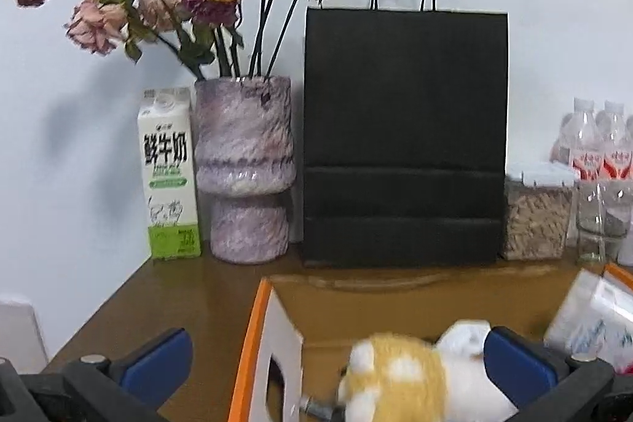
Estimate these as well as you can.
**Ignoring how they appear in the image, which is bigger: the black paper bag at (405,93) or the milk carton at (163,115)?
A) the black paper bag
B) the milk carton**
A

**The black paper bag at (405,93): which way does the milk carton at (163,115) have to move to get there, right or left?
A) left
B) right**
B

